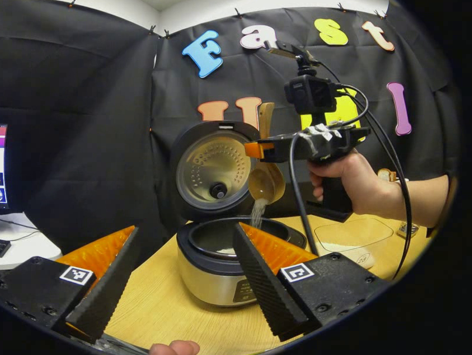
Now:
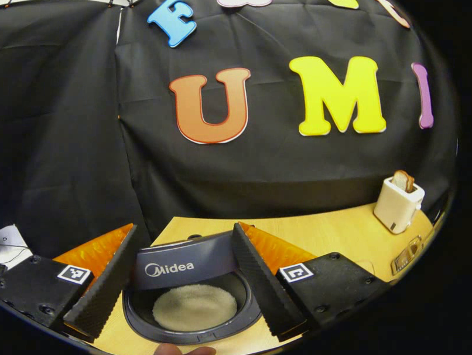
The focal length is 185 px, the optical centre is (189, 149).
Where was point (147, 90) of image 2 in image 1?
[179, 109]
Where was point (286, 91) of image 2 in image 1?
[287, 115]
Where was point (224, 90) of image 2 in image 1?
[241, 113]
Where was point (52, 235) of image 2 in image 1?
[68, 227]
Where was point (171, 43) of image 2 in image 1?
[201, 74]
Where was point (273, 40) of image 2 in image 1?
[278, 75]
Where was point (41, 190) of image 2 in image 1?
[67, 180]
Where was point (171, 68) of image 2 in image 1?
[200, 94]
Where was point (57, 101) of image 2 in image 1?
[100, 105]
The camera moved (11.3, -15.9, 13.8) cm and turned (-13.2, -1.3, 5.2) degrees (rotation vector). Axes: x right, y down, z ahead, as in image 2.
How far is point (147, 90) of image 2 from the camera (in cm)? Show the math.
Match in image 1: (179, 109)
Lens distortion: too large to triangulate
Estimated depth ≈ 76.5 cm
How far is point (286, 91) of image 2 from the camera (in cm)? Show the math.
Match in image 1: (287, 115)
Lens distortion: too large to triangulate
Estimated depth ≈ 52.4 cm
